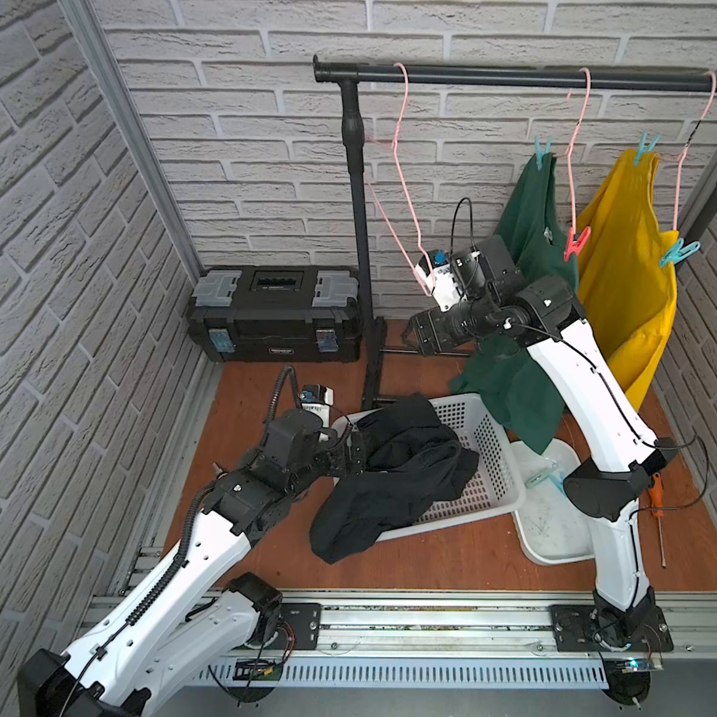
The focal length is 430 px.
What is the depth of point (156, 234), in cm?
97.1
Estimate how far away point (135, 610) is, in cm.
42.6
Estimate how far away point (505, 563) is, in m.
0.83
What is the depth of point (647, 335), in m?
0.60
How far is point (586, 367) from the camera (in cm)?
49.5
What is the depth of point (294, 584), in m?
0.80
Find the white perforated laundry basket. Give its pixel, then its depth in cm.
(493, 484), 90.3 cm
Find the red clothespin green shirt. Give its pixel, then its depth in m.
(576, 247), 0.572 m
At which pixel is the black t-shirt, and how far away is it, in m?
(406, 448), 0.885 m
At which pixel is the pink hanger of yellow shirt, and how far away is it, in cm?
(675, 204), 60.7 cm
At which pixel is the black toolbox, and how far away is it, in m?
(279, 313), 1.007 m
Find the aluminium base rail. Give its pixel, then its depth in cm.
(472, 642), 74.9 cm
